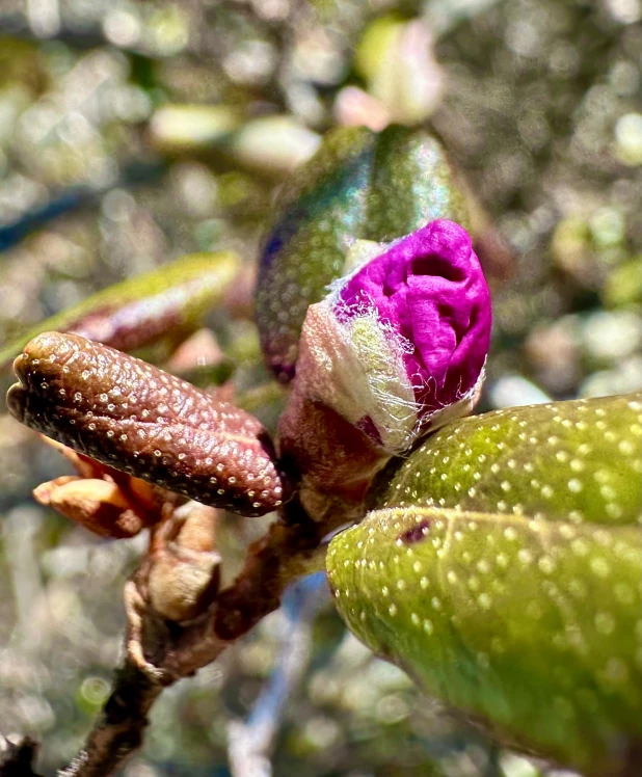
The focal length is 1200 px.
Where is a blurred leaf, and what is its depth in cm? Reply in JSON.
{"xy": [344, 216], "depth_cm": 7.8}
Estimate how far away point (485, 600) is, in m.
0.053
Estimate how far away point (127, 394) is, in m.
0.062
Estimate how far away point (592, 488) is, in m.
0.054
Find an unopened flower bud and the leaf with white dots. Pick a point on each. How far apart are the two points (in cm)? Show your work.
Unopened flower bud: at (390, 353), depth ≈ 6.4 cm
Leaf with white dots: at (507, 621), depth ≈ 5.2 cm
Gap in the image plane ≈ 1.3 cm
Depth gap = 6.4 − 5.2 = 1.2 cm
Total distance = √(gap in the image plane² + depth gap²) = √(1.3² + 1.2²) = 1.8 cm
